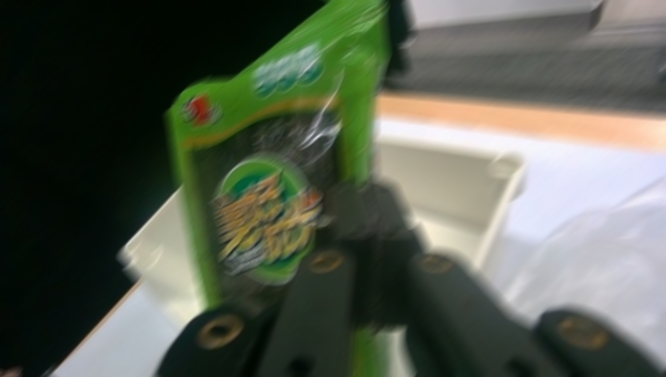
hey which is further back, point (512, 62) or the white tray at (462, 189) point (512, 62)
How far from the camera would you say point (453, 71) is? around 148.5cm
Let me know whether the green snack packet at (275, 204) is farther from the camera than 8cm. yes
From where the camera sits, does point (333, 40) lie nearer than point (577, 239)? yes
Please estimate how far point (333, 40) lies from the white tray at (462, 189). around 18.3cm
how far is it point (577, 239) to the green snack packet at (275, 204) around 22.9cm
